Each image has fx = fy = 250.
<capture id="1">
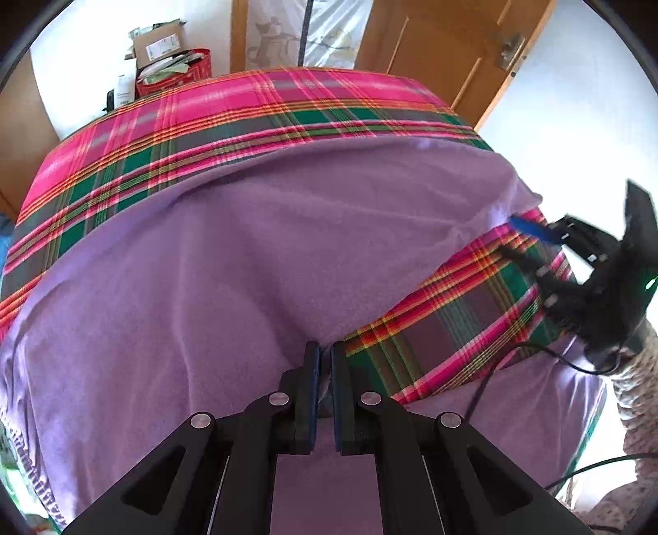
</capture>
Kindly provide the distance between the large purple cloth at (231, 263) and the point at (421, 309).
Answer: Straight line: 13.9 cm.
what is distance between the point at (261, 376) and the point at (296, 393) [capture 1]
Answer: It's about 6.0 cm.
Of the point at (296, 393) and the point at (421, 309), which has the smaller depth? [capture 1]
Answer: Looks like the point at (296, 393).
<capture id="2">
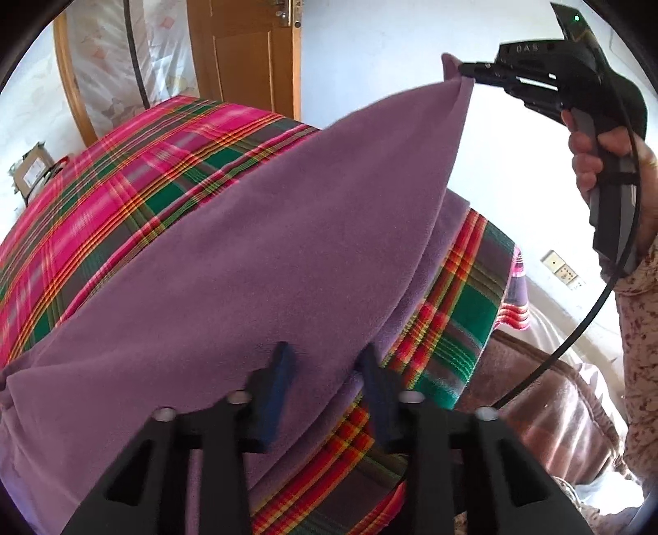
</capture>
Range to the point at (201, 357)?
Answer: 11.5 cm, roughly.
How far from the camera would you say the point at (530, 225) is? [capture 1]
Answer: 18.1 cm or so.
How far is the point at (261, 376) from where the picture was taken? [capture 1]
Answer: That's 13.3 cm.
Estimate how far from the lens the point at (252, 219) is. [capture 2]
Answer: Looks like 16.1 cm.
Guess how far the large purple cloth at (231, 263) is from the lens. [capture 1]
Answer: It's roughly 15.8 cm from the lens.
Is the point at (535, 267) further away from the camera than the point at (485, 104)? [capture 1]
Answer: No
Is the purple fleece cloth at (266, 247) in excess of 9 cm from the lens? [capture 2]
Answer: Yes
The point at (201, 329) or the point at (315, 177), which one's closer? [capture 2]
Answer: the point at (201, 329)
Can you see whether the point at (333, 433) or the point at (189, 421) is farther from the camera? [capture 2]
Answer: Looks like the point at (333, 433).
